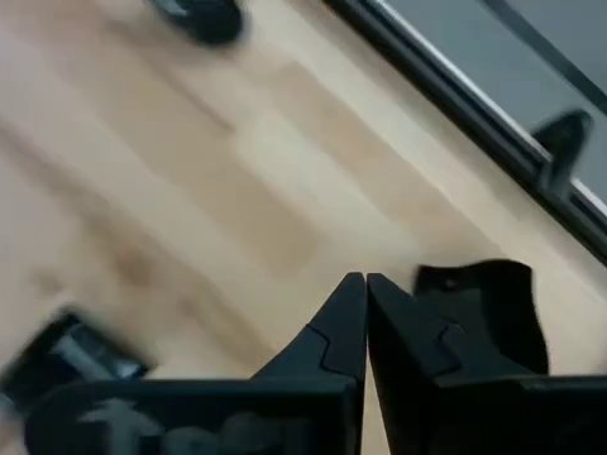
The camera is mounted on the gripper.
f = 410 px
Input: Tell me if point x=202, y=186 is beyond 40 centimeters from the camera. Write 1 for yes and 0 for no.
Output: 0
Input: Compare the depth of point x=122, y=260 and point x=326, y=324; which is closer to the camera?
Output: point x=326, y=324
Input: Guess how far point x=307, y=163 is from the lens. I need it in centimetres. Number only.
Output: 29.3
Input: How far away does point x=123, y=216 sit from the point where this was shot in centimetres? Number only.
Output: 27.1
Input: Please compute the straight-line distance between point x=202, y=186 and point x=122, y=260. I need it in centimetres. Number only.
Output: 6.8
